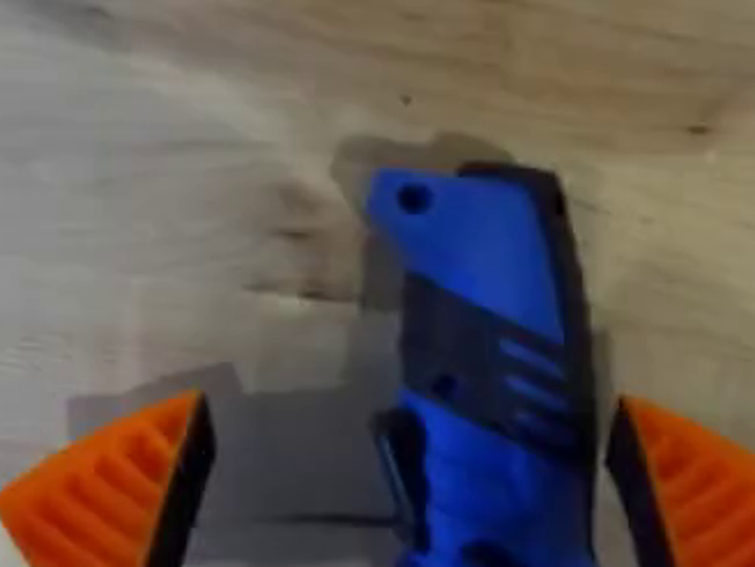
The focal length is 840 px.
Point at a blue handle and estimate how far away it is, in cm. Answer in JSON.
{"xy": [489, 427], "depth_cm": 19.0}
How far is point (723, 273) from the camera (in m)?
0.231
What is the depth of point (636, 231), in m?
0.224
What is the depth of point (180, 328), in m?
0.210
